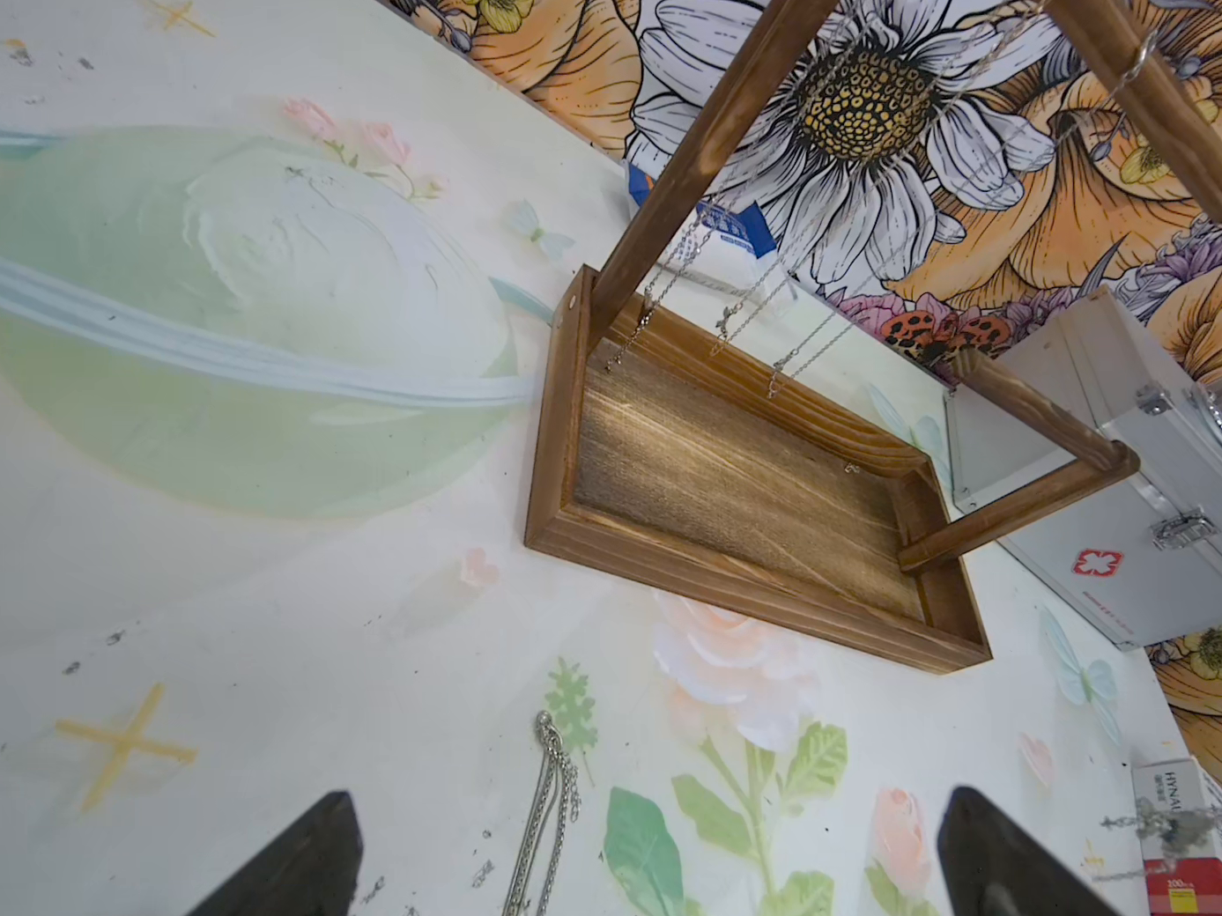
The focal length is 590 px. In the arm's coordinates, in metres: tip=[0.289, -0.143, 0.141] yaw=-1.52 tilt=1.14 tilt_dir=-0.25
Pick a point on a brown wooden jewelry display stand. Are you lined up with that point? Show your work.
Brown wooden jewelry display stand: at (743, 499)
Where the gripper would land if lowered straight down: (431, 870)
Gap right in the picture ≈ 0.151 m
Gap up in the picture ≈ 0.186 m
Picture right, in the arm's axes = (cos(yaw), sin(yaw)) = (cos(-1.52), sin(-1.52)) = (0.051, -0.999)
Picture up, in the arm's axes = (-sin(yaw), cos(yaw)) = (0.999, 0.051)
Move = gap right × picture right + gap up × picture up = 0.151 × (0.051, -0.999) + 0.186 × (0.999, 0.051) = (0.194, -0.141) m
New position = tip + move = (0.289, -0.143) + (0.194, -0.141) = (0.483, -0.284) m
Distance to move = √(0.194² + (-0.141)²) = 0.240 m
Lined up (within 0.02 m)? 0.240 ≥ 0.02, so no
